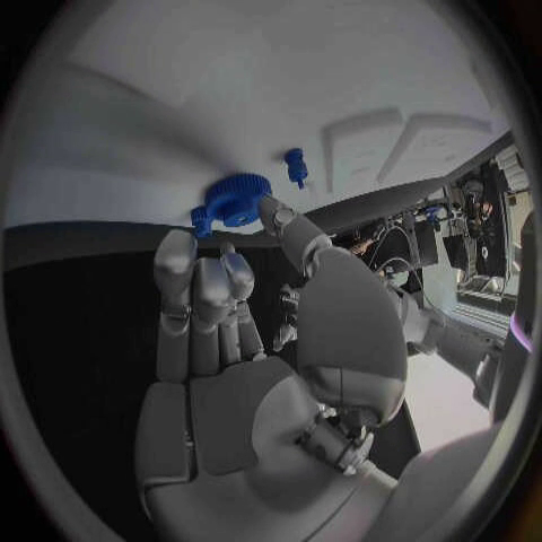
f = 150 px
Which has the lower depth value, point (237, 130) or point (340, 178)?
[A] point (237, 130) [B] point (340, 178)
A
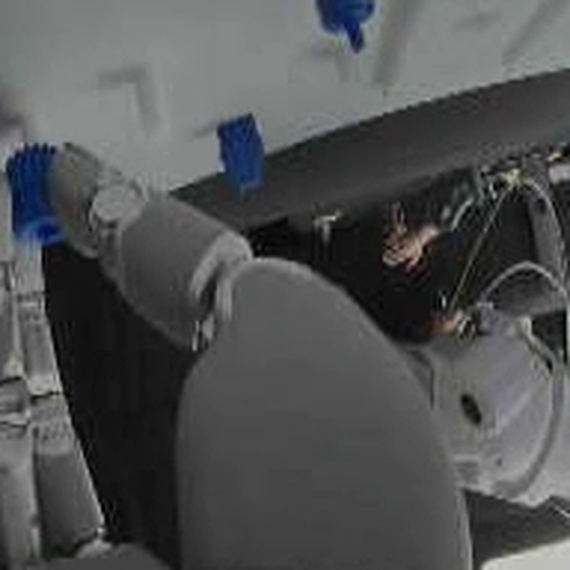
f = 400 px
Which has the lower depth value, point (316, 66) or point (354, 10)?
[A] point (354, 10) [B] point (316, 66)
A
